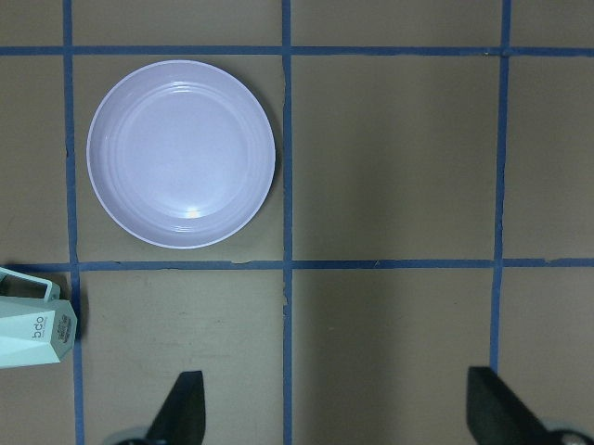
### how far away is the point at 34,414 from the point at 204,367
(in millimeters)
Around 208 millimeters.

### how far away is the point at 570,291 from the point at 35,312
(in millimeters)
Around 591 millimeters.

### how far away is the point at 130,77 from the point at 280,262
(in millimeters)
Around 258 millimeters.

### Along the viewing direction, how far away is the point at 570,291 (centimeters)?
Roughly 50.3 centimeters.

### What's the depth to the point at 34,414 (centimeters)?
50.3 centimeters.

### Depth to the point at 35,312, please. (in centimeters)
Roughly 43.9 centimeters from the viewpoint.

